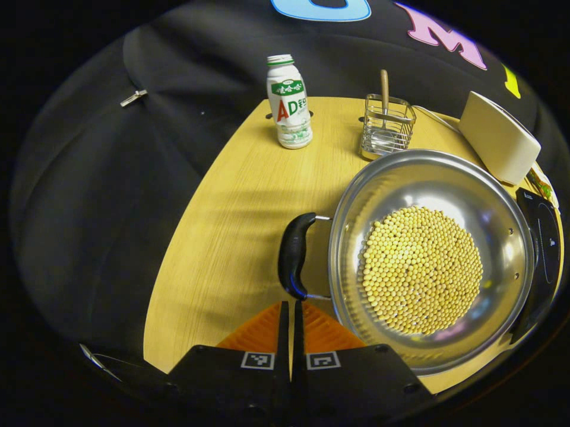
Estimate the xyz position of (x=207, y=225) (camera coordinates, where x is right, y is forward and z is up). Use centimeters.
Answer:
(-10.7, 24.9, -1.7)

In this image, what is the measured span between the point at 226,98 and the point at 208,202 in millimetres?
486

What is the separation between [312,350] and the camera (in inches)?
2.98

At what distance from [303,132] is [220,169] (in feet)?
0.52

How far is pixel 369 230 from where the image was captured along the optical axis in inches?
8.02

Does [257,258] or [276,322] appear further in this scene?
[257,258]

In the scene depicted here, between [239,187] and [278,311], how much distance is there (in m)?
0.21

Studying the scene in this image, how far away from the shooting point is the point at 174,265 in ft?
0.71

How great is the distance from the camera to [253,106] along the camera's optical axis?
542mm

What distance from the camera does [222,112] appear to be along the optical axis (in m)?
0.56

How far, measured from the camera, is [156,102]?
405 mm

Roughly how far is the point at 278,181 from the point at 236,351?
24.8 cm

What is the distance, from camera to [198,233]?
0.798ft

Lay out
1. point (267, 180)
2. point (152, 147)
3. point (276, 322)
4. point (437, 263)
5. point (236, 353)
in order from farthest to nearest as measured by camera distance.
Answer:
1. point (152, 147)
2. point (267, 180)
3. point (437, 263)
4. point (276, 322)
5. point (236, 353)

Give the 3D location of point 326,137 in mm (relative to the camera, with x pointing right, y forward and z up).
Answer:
(77, 333, 164)

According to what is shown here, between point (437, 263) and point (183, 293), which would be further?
point (183, 293)

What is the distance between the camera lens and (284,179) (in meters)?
0.28

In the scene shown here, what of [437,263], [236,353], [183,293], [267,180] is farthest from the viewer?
[267,180]

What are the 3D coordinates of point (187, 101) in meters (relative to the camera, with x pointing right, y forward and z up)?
(-0.332, 0.475, 0.429)

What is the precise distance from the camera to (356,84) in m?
0.46

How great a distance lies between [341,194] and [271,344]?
0.22 metres

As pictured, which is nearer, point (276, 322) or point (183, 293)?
point (276, 322)

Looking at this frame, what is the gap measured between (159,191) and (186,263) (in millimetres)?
482
